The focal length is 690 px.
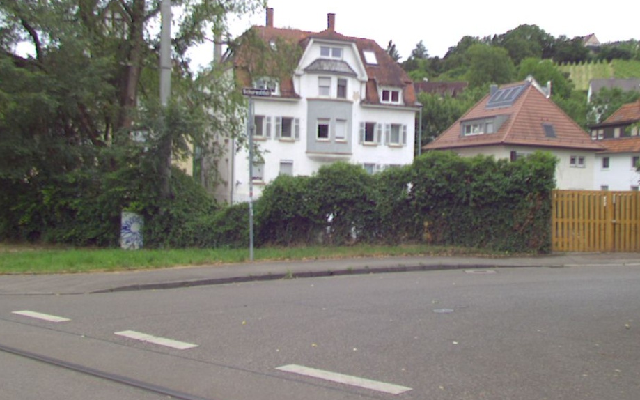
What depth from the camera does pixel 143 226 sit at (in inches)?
854

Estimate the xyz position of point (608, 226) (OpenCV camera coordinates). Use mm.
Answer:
(8144, 741, 19649)

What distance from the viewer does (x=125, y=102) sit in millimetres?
25543

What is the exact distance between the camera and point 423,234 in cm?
2006

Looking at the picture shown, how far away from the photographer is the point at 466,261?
18.2 m

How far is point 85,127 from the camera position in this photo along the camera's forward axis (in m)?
24.6

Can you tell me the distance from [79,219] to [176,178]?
150 inches

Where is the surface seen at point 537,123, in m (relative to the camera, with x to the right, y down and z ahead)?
(18.40, -6.25, 58.90)

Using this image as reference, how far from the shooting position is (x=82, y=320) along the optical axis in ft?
32.2

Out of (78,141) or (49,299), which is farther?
(78,141)

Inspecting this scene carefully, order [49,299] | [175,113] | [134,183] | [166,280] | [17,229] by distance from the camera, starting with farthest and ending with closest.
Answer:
[17,229]
[134,183]
[175,113]
[166,280]
[49,299]

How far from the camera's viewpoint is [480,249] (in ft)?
64.8

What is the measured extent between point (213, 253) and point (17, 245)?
32.1ft

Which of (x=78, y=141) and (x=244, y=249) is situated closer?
(x=244, y=249)

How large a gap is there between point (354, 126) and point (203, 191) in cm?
3038

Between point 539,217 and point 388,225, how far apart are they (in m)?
4.25

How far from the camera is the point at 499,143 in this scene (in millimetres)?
56090

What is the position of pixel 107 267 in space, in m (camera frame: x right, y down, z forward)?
(-4.83, 1.48, 15.74)

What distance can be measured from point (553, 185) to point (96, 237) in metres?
14.2

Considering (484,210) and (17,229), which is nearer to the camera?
(484,210)

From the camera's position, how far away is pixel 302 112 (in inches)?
1968

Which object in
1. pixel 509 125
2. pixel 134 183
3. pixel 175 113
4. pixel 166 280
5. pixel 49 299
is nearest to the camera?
pixel 49 299

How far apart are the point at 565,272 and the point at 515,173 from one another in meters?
4.46
